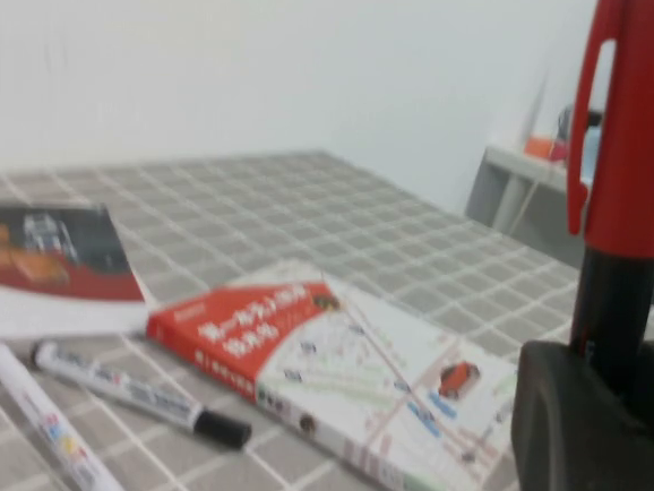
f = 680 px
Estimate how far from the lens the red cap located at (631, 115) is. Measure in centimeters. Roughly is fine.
I'd say 9 centimeters.
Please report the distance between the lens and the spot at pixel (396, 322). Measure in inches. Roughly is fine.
The depth is 21 inches.
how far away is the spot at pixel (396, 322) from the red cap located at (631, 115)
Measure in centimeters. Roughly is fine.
About 46 centimeters, straight-line.
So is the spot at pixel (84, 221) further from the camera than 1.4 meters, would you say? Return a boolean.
False
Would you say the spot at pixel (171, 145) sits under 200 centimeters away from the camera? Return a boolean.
True
